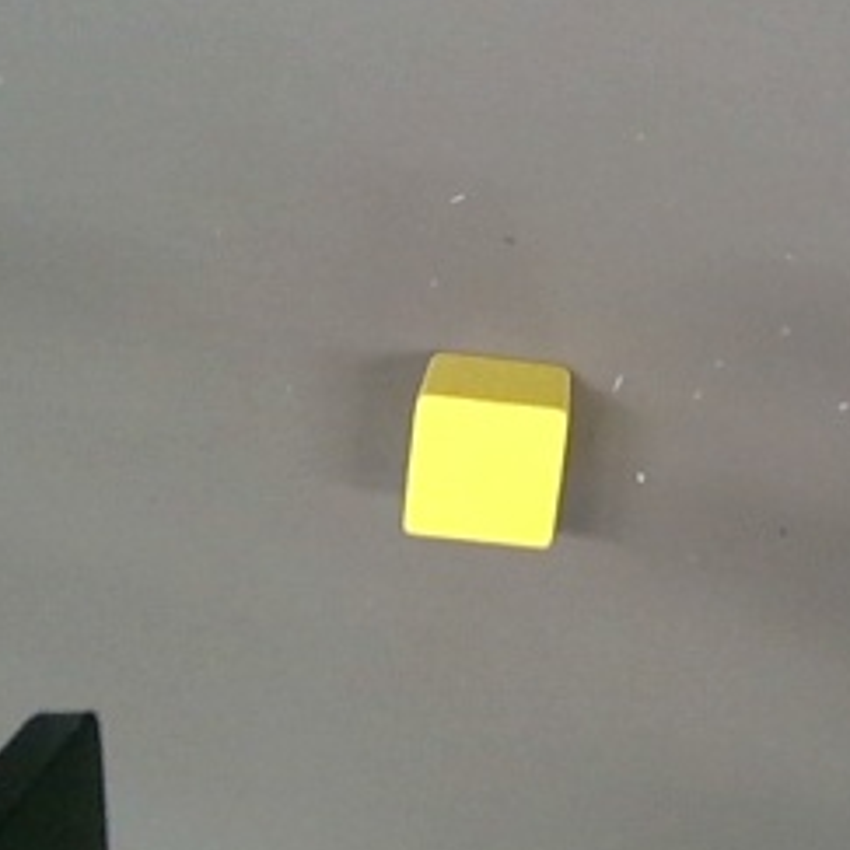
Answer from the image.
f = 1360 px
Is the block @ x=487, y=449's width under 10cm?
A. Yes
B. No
A.
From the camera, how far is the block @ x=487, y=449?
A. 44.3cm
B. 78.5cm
A.
